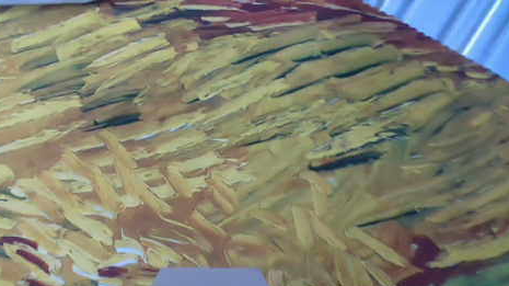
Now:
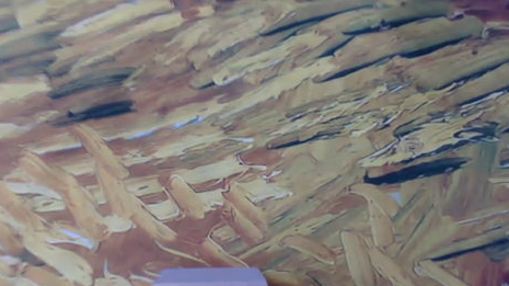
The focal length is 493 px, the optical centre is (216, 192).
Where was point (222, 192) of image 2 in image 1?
[205, 178]
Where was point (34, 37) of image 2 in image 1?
[69, 68]
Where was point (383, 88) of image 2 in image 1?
[322, 100]
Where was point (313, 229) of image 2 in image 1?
[271, 204]
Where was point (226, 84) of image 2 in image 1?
[207, 100]
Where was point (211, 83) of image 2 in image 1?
[197, 99]
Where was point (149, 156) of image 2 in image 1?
[152, 152]
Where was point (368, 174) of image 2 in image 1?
[311, 164]
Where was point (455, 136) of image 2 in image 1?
[376, 135]
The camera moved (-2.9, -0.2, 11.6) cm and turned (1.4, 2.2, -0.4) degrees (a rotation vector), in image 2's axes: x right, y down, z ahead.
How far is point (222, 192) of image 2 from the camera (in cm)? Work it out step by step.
Same point in image 1: (205, 178)
Lens distortion: small
Without the rotation = (205, 178) rotated by (-1.4, -2.2, 0.4) degrees = (186, 190)
Parallax in x = 186 - 222 = -36 px
Pixels from centre = 186 - 216 = -30 px
Depth = (focal length · move right - pixels from centre · move ahead) / parallax = (493 · (-2.9) - (-30) · 11.6) / (-36) = (-1429.7 - (-348)) / (-36) = -1081.7 / (-36) = 30.0 cm
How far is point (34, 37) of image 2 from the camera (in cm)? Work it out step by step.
Same point in image 1: (69, 68)
Lens distortion: small
Without the rotation = (69, 68) rotated by (-1.4, -2.2, 0.4) degrees = (50, 78)
Parallax in y = 78 - 37 = 41 px
Pixels from centre = 78 - 192 = -114 px
Depth = (focal length · move down - pixels from centre · move ahead) / parallax = (493 · (-0.2) - (-114) · 11.6) / 41 = (-98.6 - (-1322.4)) / 41 = 1223.8 / 41 = 29.8 cm
